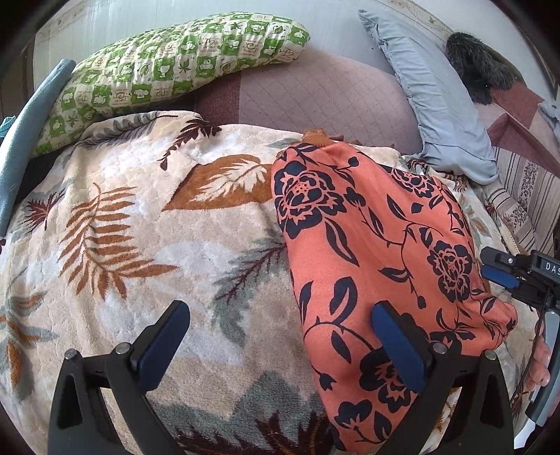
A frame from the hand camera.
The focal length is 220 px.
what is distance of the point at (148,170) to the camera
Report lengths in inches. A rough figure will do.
10 in
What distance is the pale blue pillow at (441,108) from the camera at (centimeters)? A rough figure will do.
31 cm
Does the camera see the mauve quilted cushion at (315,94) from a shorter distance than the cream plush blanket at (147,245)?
no
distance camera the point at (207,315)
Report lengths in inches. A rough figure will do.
6 in
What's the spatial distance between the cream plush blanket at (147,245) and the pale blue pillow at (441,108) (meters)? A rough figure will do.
0.60 m
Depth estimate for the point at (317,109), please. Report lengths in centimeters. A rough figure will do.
40 cm
